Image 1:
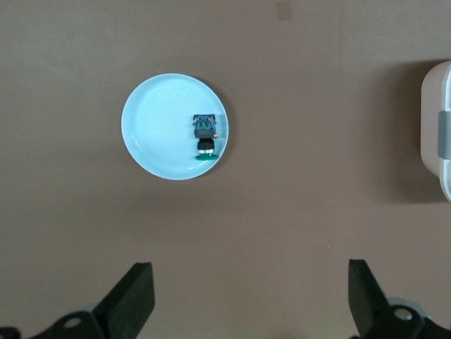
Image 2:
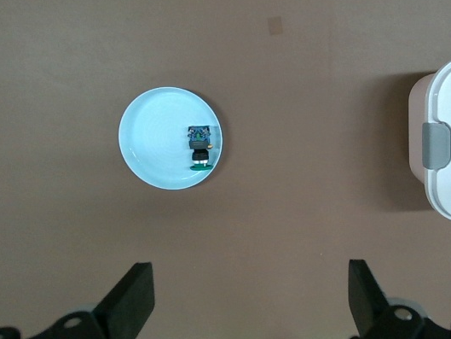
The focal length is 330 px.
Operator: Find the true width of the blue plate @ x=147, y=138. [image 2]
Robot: 18.6 cm
